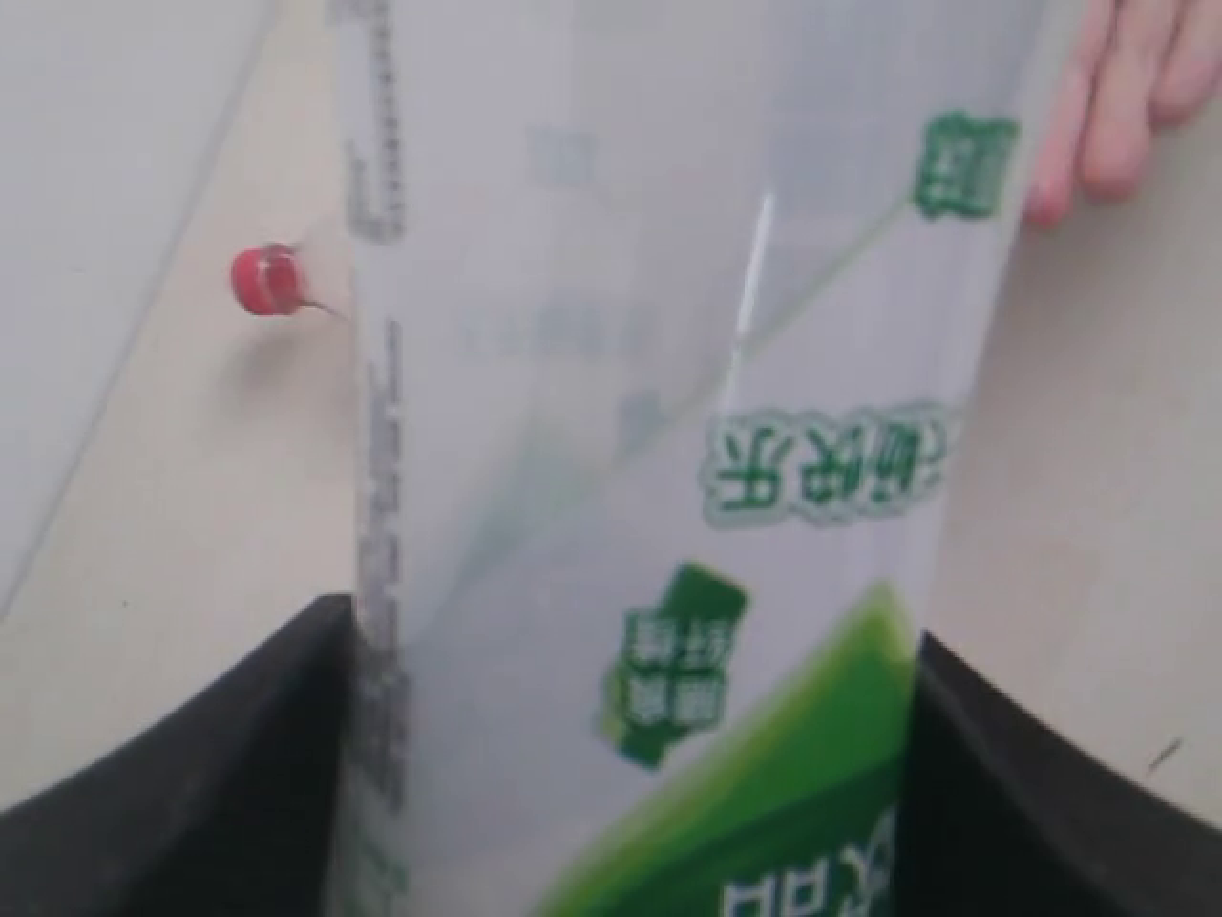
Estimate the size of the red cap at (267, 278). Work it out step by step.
True size ≈ 2.9 cm
Edge pixels: (231, 278), (302, 278)
Size in pixels = 302 − 231 = 71 px
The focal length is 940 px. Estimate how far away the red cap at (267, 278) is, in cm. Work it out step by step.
Distance from the camera = focal length × true size / size in pixels = 940 × 2.9 / 71 = 38.4 cm
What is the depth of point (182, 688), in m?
0.441
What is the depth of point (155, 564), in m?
0.456
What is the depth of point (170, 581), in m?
0.451
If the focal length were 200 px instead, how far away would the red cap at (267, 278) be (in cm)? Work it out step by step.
Distance from the camera = focal length × true size / size in pixels = 200 × 2.9 / 71 = 8.2 cm
